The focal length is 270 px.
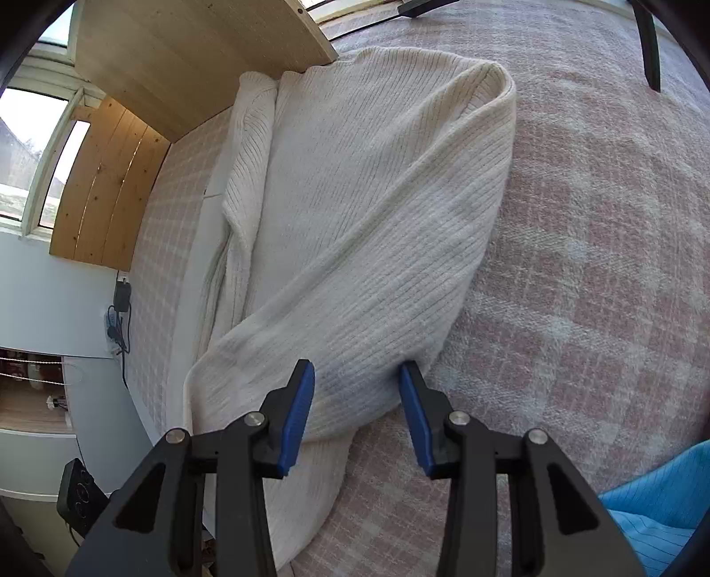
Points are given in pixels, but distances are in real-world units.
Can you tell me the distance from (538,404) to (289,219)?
19.6 centimetres

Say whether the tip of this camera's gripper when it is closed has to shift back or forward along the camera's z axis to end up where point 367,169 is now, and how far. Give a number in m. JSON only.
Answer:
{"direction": "forward", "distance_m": 0.032}

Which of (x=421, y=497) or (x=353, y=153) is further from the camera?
(x=353, y=153)

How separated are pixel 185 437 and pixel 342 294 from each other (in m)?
0.10

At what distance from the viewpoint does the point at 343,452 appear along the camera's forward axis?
0.15 meters

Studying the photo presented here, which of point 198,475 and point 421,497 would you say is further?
point 421,497

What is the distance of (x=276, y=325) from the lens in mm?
172

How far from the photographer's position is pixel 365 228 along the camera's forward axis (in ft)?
0.47

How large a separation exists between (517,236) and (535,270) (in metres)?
0.02

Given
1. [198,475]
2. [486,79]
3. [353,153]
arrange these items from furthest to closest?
[353,153] > [486,79] > [198,475]

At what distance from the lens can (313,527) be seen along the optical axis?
0.486 feet

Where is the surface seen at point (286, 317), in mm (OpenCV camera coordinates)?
(-45, 13, 169)

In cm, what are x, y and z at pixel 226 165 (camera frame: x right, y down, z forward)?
(-13.2, -13.2, 23.0)

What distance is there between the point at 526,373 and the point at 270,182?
23.2cm

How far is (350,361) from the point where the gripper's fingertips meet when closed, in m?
0.007

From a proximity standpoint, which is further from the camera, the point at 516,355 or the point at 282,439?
the point at 516,355

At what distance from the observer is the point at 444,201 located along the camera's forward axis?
0.12 m

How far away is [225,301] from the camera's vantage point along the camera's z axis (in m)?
0.20

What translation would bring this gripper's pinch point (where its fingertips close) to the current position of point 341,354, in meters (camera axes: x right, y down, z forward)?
(-0.009, -0.007, 0.007)

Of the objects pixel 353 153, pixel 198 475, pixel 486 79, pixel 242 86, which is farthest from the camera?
pixel 242 86

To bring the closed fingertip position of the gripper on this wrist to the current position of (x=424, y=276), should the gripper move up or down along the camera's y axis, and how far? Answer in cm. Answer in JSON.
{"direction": "up", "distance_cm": 4.5}

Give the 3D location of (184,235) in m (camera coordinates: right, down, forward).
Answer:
(-0.245, -0.086, 0.324)

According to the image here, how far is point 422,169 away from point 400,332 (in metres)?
0.08

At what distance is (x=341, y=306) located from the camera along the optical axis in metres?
0.14

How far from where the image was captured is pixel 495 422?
11.3cm

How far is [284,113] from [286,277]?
186 mm

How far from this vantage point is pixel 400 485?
5.21 inches
